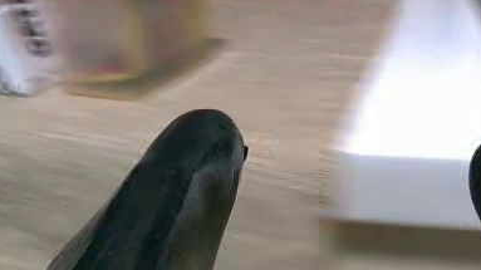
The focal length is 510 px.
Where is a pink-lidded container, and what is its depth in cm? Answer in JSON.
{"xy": [124, 11], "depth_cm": 25.4}
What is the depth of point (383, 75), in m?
0.305
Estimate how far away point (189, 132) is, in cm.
8.7
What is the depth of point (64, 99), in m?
0.278
